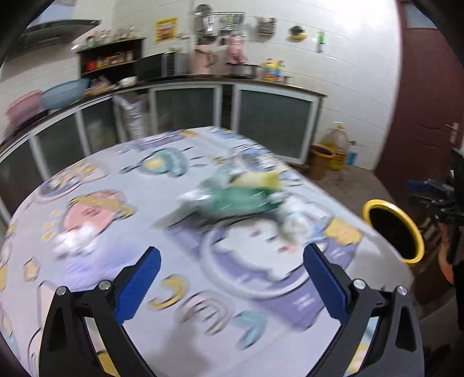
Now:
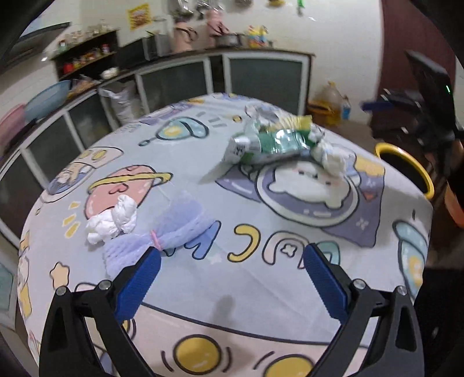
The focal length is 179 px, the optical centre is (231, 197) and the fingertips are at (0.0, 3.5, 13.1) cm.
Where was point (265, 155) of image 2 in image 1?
[219, 211]
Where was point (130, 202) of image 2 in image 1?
[90, 230]
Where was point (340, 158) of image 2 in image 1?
[303, 224]
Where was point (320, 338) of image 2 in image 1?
out of view
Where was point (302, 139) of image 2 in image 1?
[262, 198]
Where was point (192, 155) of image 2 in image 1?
[160, 193]
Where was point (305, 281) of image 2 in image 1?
[212, 344]
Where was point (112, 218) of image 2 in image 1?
[75, 240]
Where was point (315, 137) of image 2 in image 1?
[277, 198]
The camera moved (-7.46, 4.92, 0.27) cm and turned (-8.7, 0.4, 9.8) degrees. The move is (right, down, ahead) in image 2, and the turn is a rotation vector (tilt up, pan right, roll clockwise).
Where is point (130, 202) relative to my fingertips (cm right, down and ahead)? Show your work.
Same point in image 1: (90, 230)
Lens distortion: too large to triangulate
Depth by eye ~ 21.2 cm
Right of the camera ~ -13.7 cm
Down from the camera ~ 0.7 cm
From the fingertips = (right, down, depth) - fingertips = (-13.7, 0.7, 21.2) - (0.0, 3.5, 13.1) = (-13.7, -2.8, 8.1) cm
Would closing now pinch that exact spot? no
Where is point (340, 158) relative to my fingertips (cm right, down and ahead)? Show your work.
Same point in image 1: (303, 224)
Lens distortion: too large to triangulate
Depth by eye ~ 26.6 cm
Right of the camera ~ 19.1 cm
Down from the camera ~ -6.9 cm
From the fingertips = (right, down, depth) - fingertips = (19.1, -6.9, 26.6) - (0.0, 3.5, 13.1) = (19.1, -10.4, 13.5) cm
Would closing now pinch that exact spot? no
